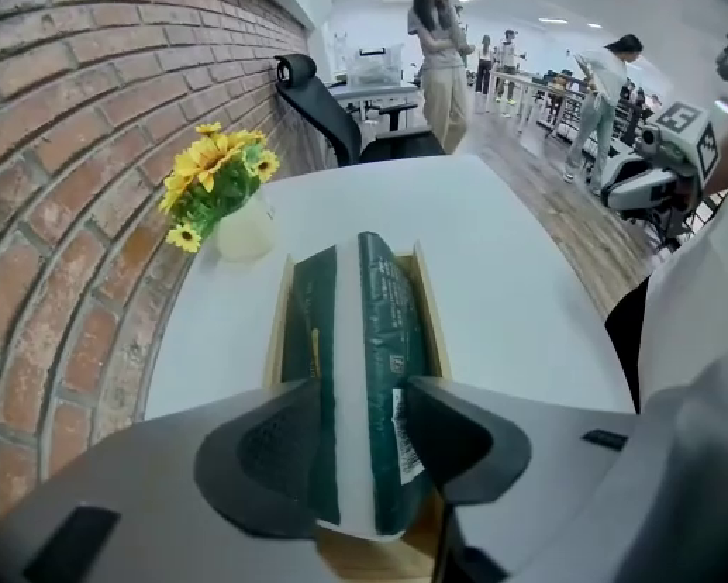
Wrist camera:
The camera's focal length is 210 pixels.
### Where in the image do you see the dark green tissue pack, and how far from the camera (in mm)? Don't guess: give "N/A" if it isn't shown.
(376,326), 108 mm

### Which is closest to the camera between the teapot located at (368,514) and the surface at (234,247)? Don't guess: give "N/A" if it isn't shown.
N/A

